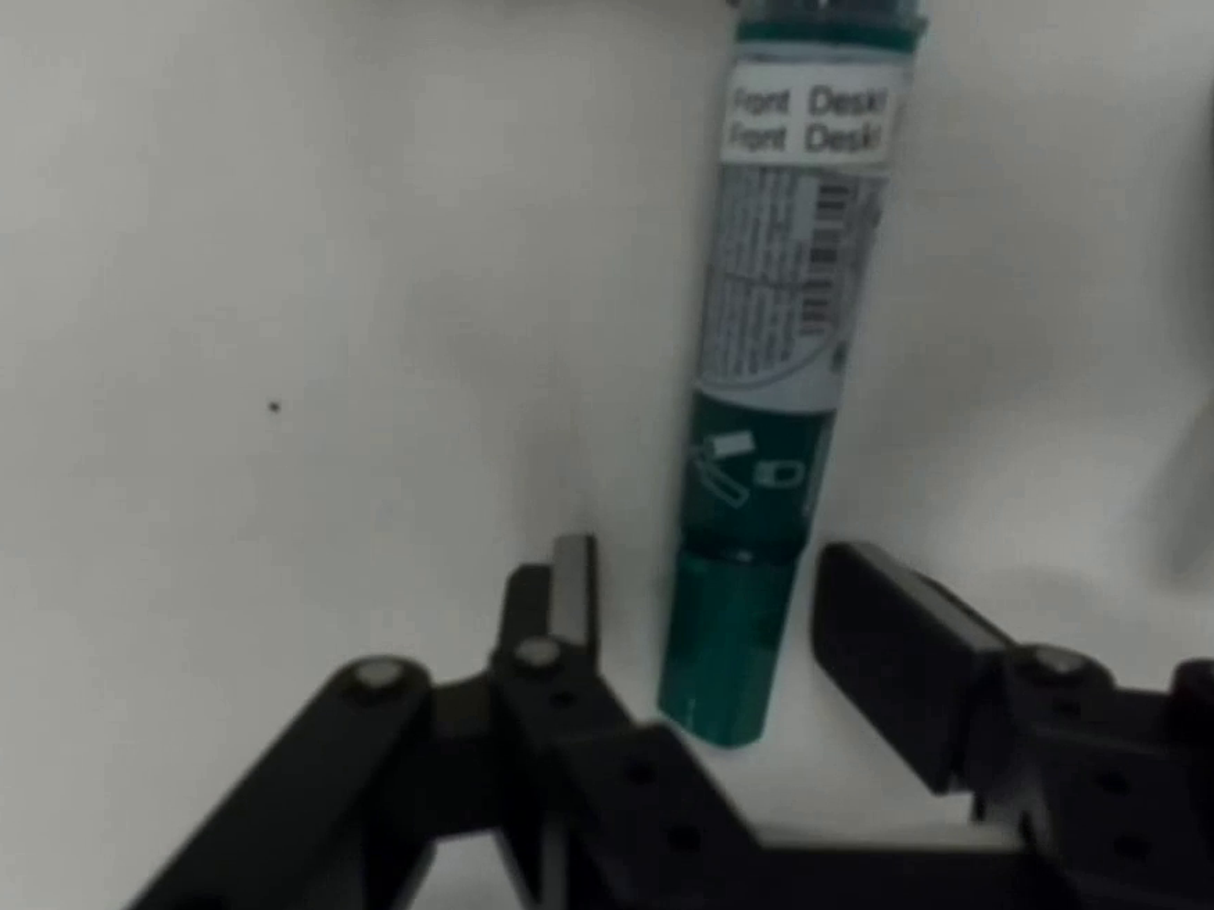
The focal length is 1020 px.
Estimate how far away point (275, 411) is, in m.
0.167
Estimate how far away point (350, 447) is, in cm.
16.9
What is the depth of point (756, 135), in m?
0.134
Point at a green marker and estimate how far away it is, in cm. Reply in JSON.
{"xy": [824, 39], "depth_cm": 12.7}
